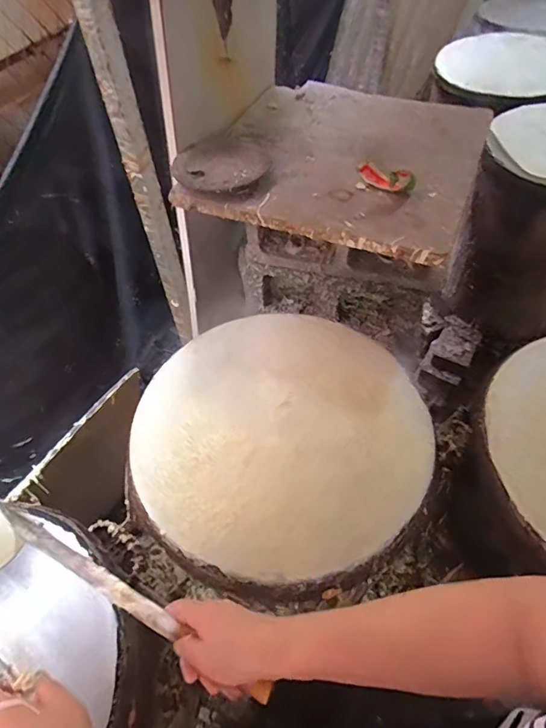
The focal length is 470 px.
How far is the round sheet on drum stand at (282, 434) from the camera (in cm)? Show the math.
Edges: (129, 449), (435, 449)
True size ~ 39.5 cm
Size in pixels = 435 - 129 = 306 px
Distance from the camera = focal length * true size / size in pixels = 470 * 39.5 / 306 = 60.7 cm
